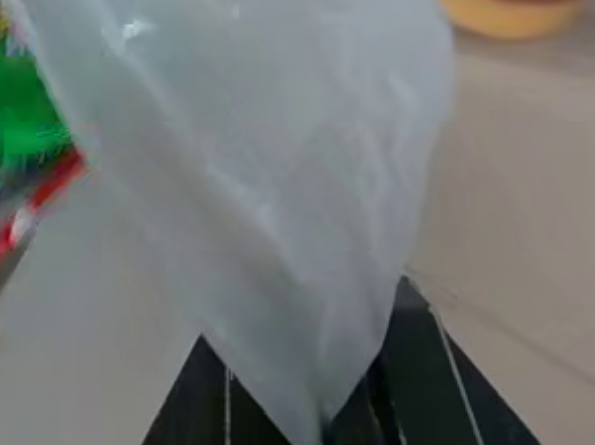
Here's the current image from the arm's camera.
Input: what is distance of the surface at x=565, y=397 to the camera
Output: 19.7 centimetres
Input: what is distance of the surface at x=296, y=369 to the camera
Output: 6.5 centimetres
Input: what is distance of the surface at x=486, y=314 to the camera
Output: 21.1 centimetres
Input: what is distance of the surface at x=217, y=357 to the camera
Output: 6.7 centimetres
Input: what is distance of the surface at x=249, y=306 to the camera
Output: 6.6 centimetres
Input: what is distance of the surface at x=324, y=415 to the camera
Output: 6.5 centimetres
